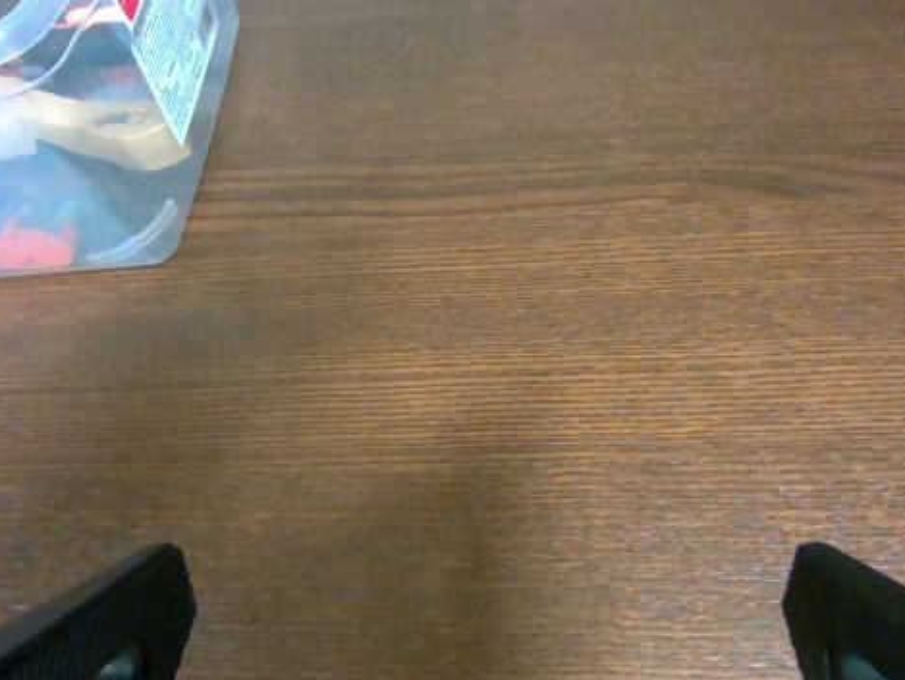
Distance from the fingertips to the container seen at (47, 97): 18.3 cm.
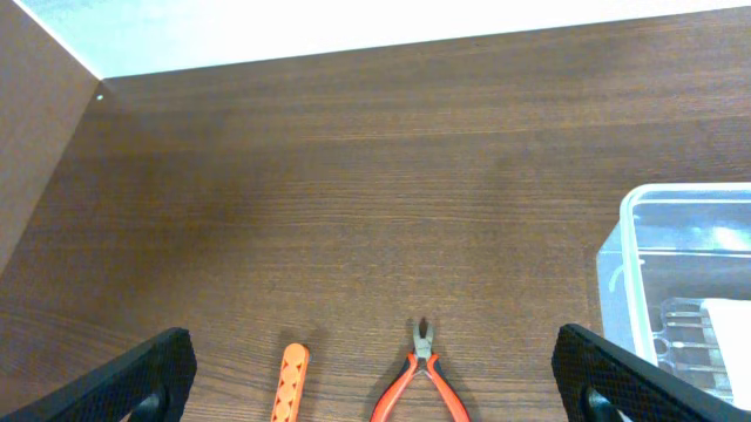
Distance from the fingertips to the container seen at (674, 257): 33.2 cm.
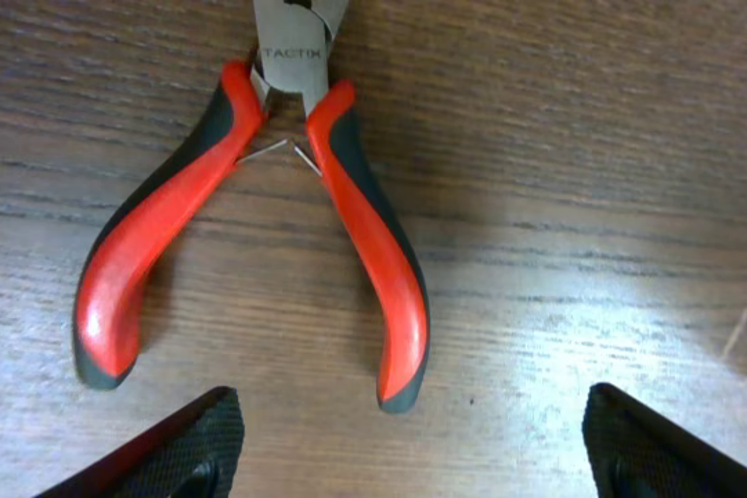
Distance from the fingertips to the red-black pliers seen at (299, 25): 7.9 cm.
